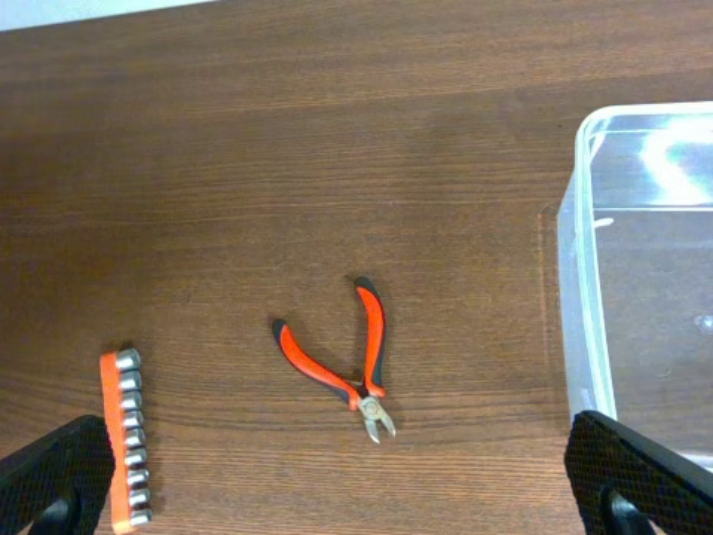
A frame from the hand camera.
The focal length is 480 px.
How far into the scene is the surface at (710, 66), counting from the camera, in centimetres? ~37.8 centimetres.
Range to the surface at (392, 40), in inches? ~17.3 inches.
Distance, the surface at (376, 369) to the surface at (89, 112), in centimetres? ~38.6 centimetres.
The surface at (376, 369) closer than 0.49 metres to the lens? Yes.
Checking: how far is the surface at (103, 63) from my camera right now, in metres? ~0.494 metres.
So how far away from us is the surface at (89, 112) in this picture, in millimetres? ~471 millimetres.
